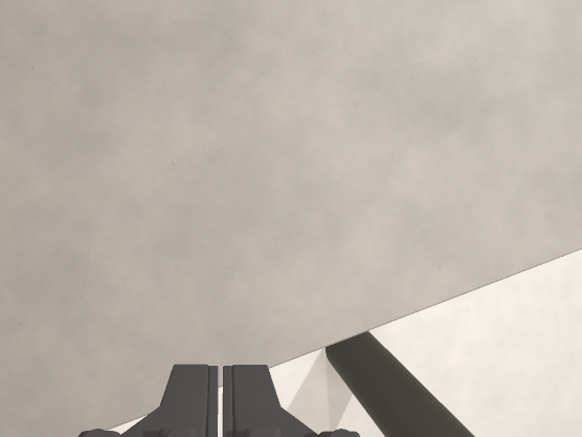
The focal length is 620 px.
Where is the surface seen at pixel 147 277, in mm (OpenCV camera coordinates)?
(-92, 38, 394)

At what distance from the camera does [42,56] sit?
0.353 metres

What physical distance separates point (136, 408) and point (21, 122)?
0.199m

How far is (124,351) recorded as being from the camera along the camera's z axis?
1.311 ft

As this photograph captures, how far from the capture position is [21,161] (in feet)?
1.186

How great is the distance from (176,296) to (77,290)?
62mm

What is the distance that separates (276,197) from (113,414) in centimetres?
17.9

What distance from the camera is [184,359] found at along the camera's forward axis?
1.348ft

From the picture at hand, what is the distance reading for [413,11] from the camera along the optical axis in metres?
0.404

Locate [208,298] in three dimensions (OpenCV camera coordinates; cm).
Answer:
(-5.4, 5.2, 40.7)

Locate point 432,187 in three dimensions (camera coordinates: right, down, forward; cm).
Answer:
(9.5, -2.1, 43.1)

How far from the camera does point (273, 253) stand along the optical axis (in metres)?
0.412

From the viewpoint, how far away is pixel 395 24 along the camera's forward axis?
1.322 ft

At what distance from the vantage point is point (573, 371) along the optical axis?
126.6 cm

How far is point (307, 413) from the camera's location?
3.749 ft
